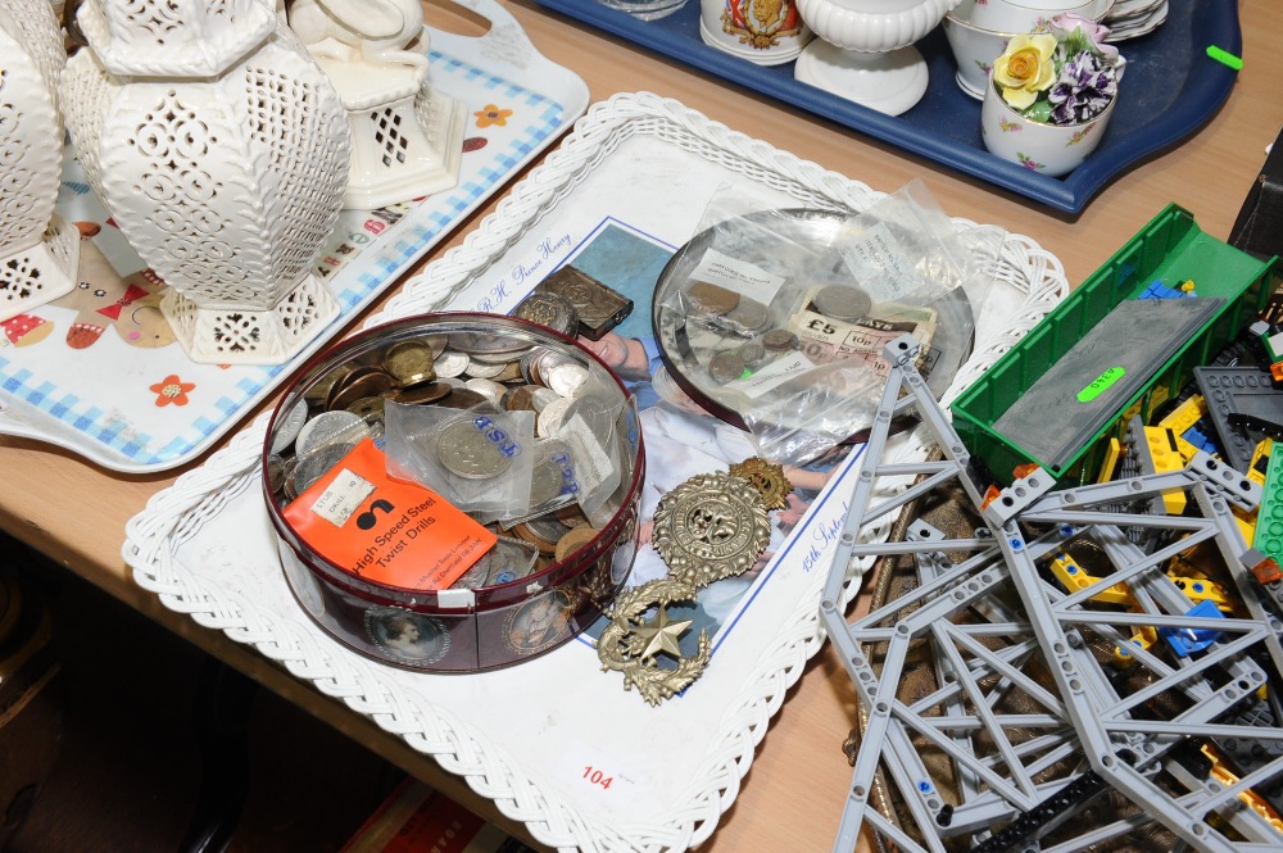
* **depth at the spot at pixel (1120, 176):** 114.2 centimeters
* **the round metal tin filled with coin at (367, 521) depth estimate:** 89.4 centimeters
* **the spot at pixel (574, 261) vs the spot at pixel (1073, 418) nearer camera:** the spot at pixel (1073, 418)
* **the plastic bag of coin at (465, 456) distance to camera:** 92.4 centimeters
